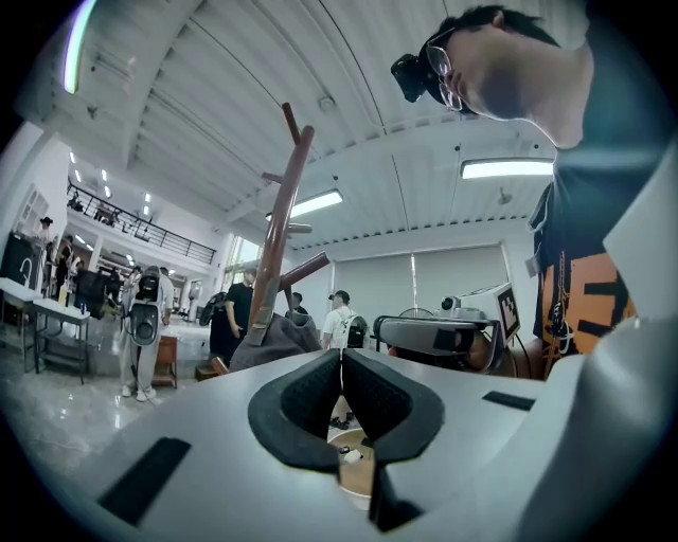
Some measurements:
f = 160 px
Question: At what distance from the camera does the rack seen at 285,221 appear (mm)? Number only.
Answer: 251

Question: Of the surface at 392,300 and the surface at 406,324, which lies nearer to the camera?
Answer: surface at 406,324

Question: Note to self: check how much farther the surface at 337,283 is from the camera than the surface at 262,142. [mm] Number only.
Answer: 2276

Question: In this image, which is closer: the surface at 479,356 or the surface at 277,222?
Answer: surface at 479,356

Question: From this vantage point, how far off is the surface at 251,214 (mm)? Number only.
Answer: 2528

